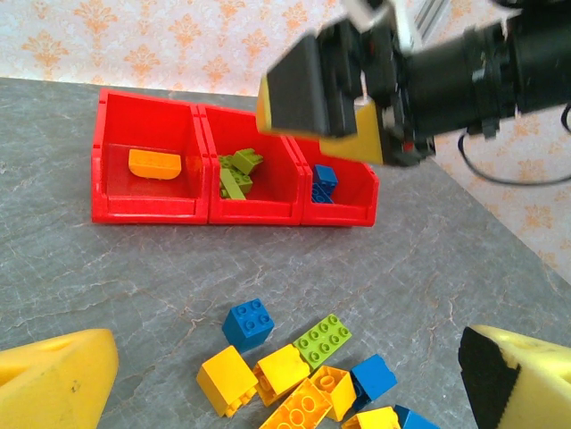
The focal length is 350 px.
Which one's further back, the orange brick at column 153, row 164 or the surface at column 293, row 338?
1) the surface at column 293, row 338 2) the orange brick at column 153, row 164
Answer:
2) the orange brick at column 153, row 164
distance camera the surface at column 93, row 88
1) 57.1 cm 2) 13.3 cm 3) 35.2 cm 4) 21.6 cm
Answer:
1) 57.1 cm
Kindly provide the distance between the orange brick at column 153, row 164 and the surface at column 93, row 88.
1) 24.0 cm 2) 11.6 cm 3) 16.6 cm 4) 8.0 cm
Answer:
1) 24.0 cm
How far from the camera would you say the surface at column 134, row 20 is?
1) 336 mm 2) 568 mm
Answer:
2) 568 mm
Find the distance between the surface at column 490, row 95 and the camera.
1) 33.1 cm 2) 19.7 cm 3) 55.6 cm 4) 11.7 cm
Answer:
2) 19.7 cm
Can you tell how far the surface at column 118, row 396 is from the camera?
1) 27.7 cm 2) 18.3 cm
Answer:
1) 27.7 cm
